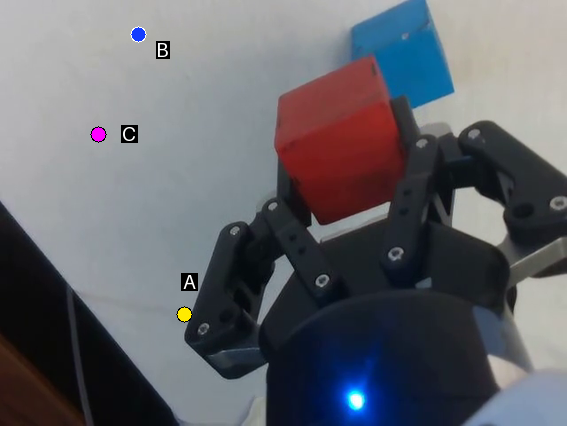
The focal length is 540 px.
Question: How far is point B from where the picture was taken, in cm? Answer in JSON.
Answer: {"estimate_cm": 38.3}

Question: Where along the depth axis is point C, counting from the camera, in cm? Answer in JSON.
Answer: {"estimate_cm": 44.7}

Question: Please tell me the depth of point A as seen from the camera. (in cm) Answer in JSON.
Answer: {"estimate_cm": 61.6}

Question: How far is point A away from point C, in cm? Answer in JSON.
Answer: {"estimate_cm": 24.8}

